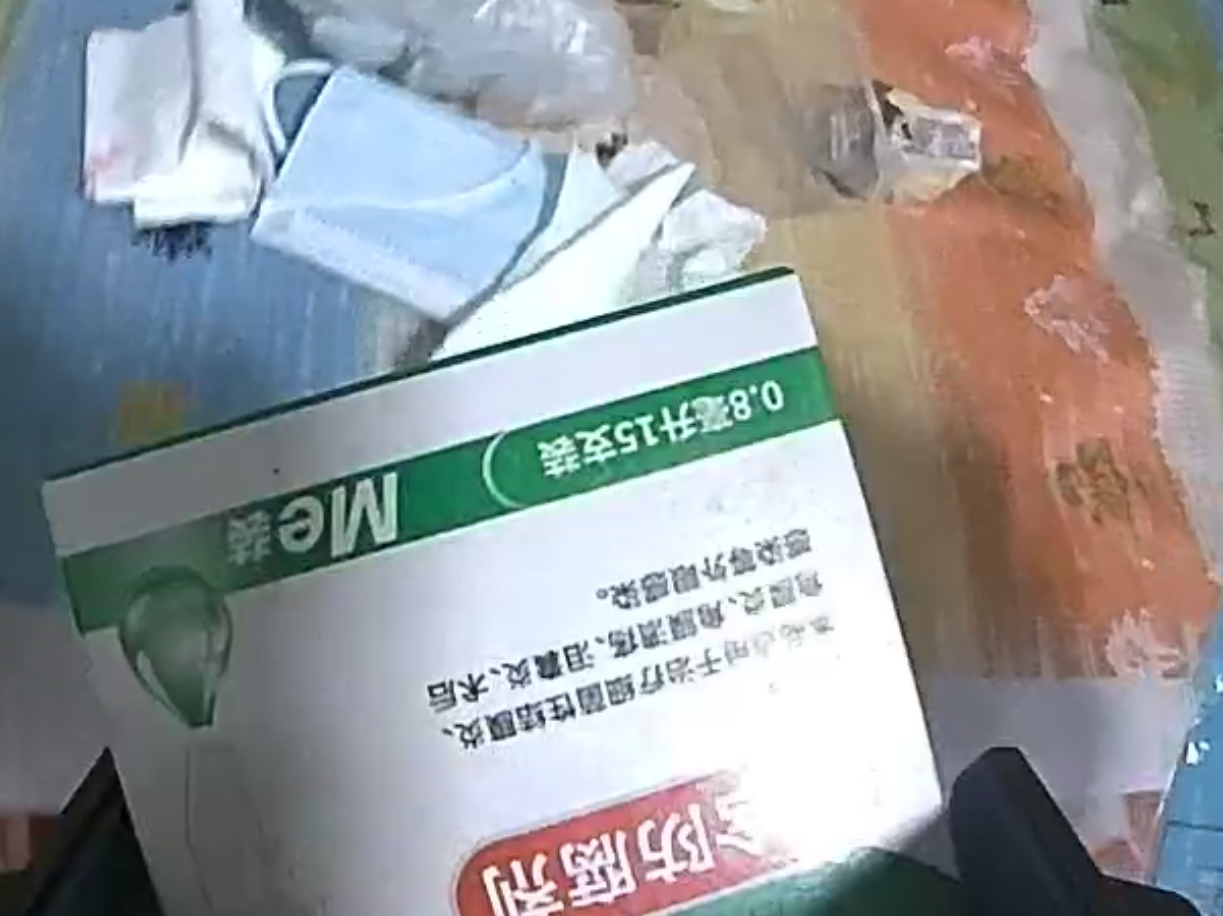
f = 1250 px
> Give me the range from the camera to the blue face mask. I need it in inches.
13.7 in
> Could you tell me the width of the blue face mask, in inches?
2.9 in
